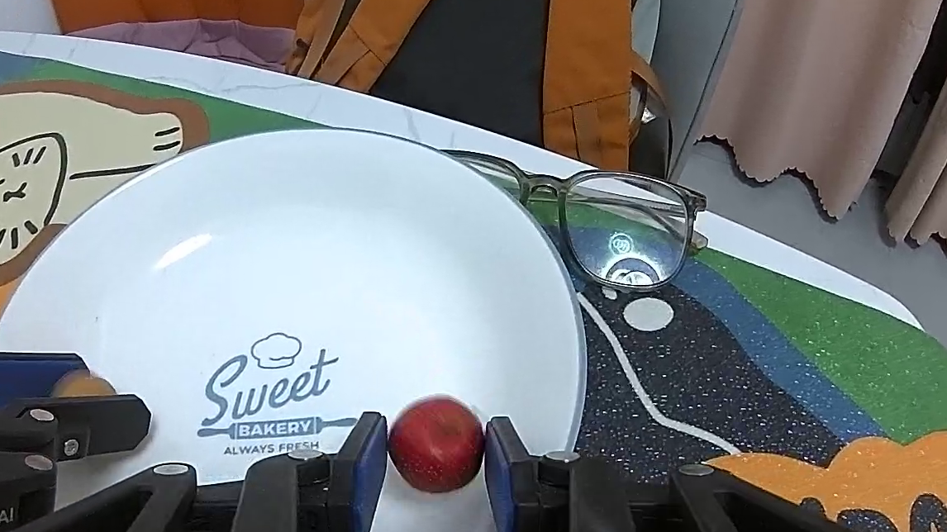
Measured across, the little red apple seen at (x=438, y=444) comes to 2 cm.
